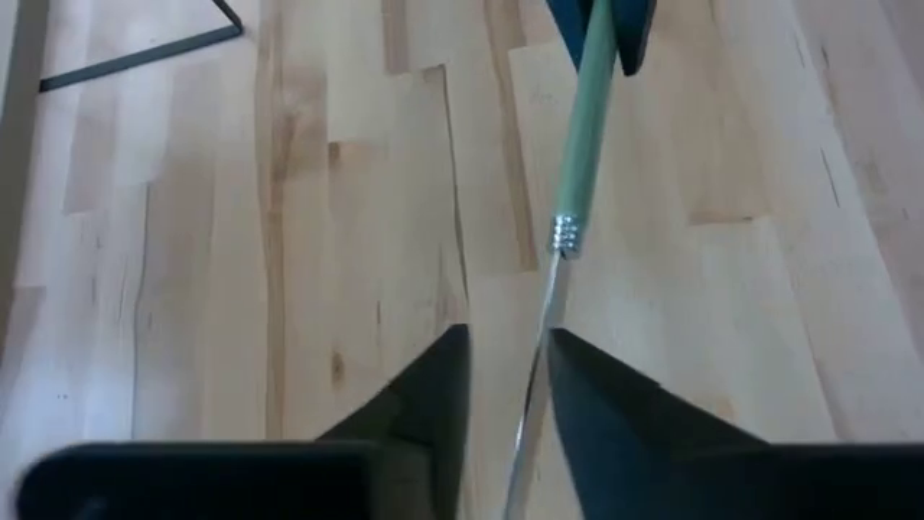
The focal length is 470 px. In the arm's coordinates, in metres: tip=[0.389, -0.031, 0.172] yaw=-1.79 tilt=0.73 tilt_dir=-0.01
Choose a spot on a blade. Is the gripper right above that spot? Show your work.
Blade: at (527, 454)
Going straight down, the gripper lands at: (539, 400)
Offset right in the picture ≈ -0.007 m
Offset up in the picture ≈ -0.027 m
Picture right, in the arm's axes = (cos(yaw), sin(yaw)) = (cos(-1.79), sin(-1.79)) = (-0.217, -0.976)
Picture up, in the arm's axes = (-sin(yaw), cos(yaw)) = (0.976, -0.217)
Move = offset right × picture right + offset up × picture up = -0.007 × (-0.217, -0.976) + (-0.027) × (0.976, -0.217) = (-0.025, 0.013) m
Goal = tip + move = (0.389, -0.031) + (-0.025, 0.013) = (0.364, -0.018) m
Length of the move = √((-0.025)² + 0.013²) = 0.028 m
Lined up (within 0.02 m)? 0.028 ≥ 0.02, so no
